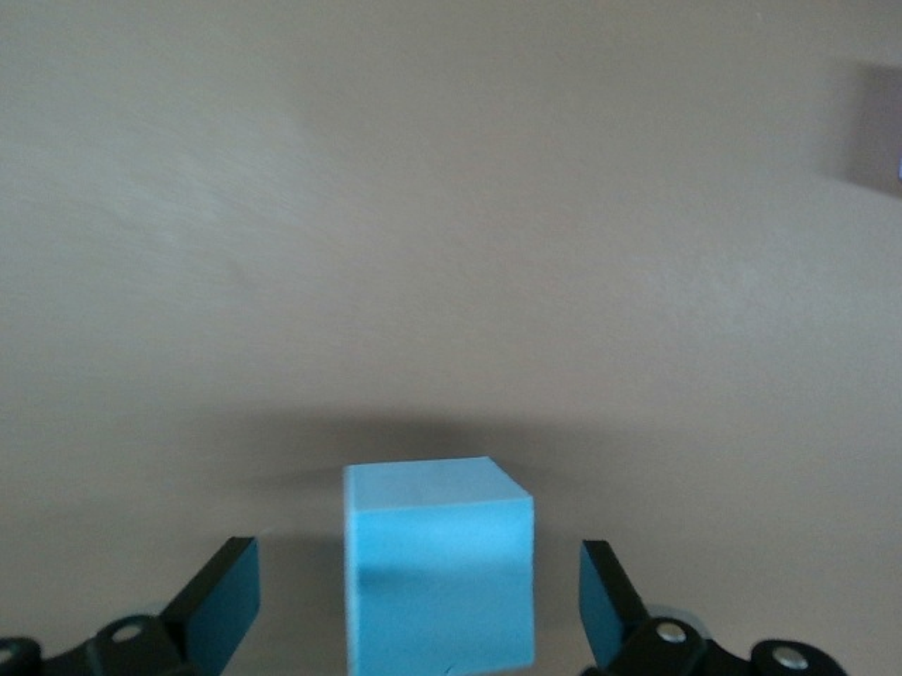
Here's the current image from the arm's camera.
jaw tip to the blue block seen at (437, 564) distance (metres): 0.006
